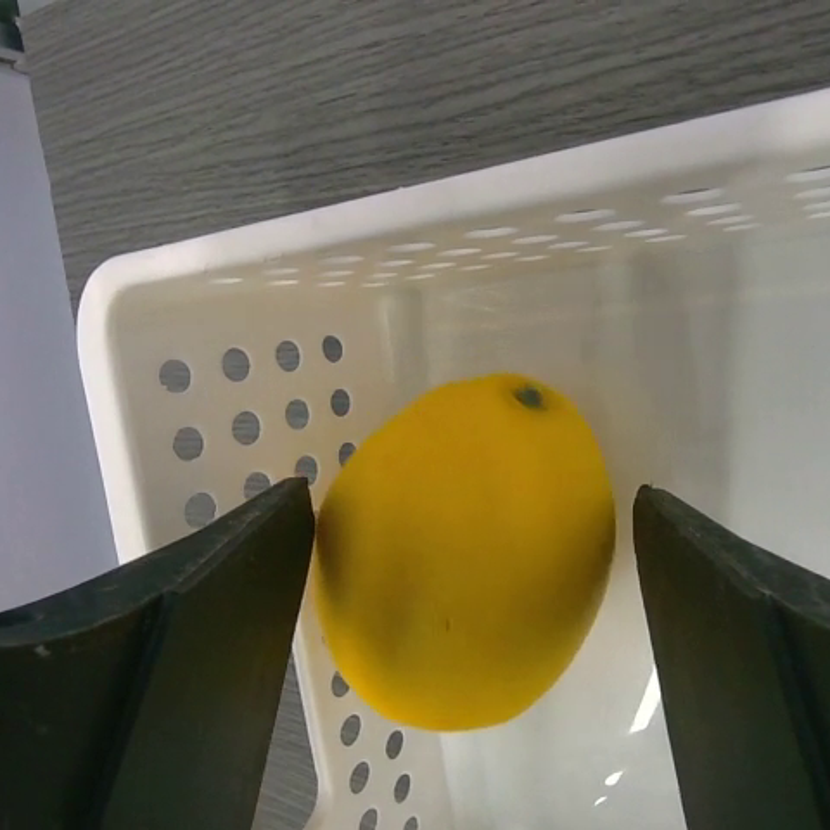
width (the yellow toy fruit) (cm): 6.3
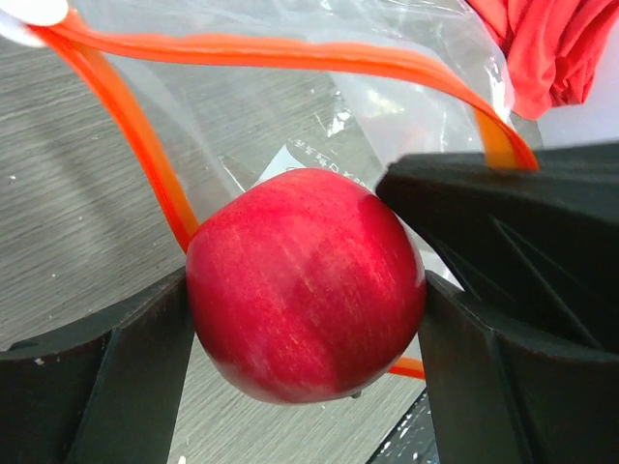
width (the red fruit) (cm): 6.9
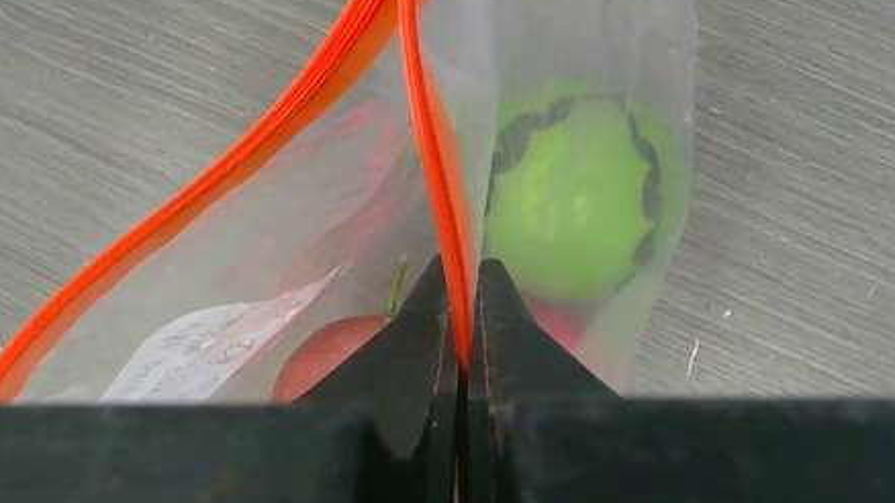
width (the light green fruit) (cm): 8.7
